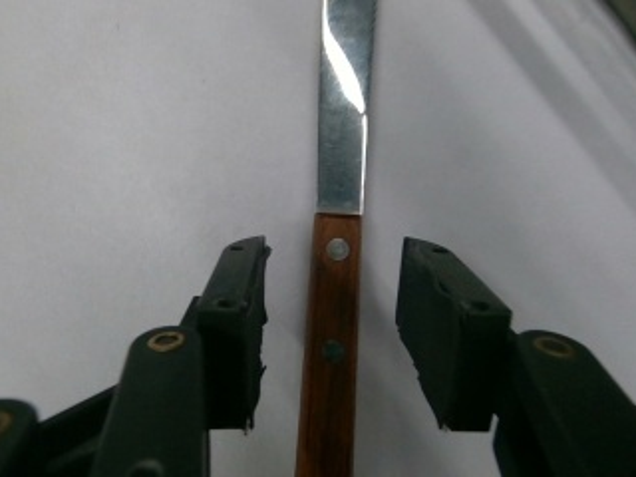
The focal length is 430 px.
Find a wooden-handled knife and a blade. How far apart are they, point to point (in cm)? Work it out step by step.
Wooden-handled knife: at (326, 412), depth ~ 11.1 cm
Blade: at (340, 84), depth ~ 12.3 cm
Difference in the image plane ~ 8.9 cm
Depth difference = 12.3 - 11.1 = 1.2 cm
Distance = sqrt(difference in the image plane**2 + depth difference**2) = sqrt(8.9**2 + 1.2**2) = 9.0 cm
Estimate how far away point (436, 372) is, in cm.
7.6
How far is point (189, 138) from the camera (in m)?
0.123
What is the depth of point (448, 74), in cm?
12.4
